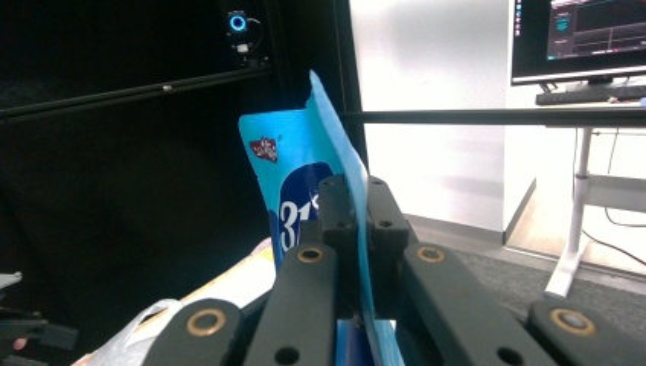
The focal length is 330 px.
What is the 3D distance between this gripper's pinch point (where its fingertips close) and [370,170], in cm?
194.9

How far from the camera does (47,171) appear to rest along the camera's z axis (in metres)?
1.058

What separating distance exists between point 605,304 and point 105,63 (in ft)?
6.567

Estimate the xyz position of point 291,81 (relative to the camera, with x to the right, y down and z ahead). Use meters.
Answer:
(-0.140, -0.461, 1.510)

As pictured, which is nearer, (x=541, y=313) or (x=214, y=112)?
(x=541, y=313)

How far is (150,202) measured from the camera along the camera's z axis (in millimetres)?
1292

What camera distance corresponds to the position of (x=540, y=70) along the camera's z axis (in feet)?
4.375

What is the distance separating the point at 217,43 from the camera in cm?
136.1

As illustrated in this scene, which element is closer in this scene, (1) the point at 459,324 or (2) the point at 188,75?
(1) the point at 459,324

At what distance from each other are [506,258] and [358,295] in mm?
1750

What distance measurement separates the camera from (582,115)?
82.3 cm

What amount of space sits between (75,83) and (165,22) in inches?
14.93

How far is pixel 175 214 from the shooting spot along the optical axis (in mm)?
1375

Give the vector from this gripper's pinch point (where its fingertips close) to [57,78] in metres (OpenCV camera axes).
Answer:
(-0.842, -0.334, 0.919)

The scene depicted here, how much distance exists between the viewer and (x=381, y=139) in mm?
1902

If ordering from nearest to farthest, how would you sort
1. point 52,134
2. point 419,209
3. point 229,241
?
point 52,134 < point 229,241 < point 419,209

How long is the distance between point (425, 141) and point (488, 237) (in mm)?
589

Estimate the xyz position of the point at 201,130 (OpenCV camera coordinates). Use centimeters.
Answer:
(-50.6, -22.0, 138.8)

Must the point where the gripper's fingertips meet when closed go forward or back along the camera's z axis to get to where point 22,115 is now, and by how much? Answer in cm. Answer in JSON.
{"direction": "forward", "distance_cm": 85.6}

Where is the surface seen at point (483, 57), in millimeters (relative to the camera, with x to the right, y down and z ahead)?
(701, -546, 1432)

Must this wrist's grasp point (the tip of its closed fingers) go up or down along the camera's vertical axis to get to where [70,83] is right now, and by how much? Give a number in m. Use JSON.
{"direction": "up", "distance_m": 0.327}

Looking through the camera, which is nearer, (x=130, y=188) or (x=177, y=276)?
(x=130, y=188)

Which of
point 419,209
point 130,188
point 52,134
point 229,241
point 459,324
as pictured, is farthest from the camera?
point 419,209

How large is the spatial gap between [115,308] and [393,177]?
148.8 centimetres

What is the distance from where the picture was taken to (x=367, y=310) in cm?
8.2

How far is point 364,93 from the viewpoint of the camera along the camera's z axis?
74.26 inches

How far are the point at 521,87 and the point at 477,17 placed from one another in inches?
13.95
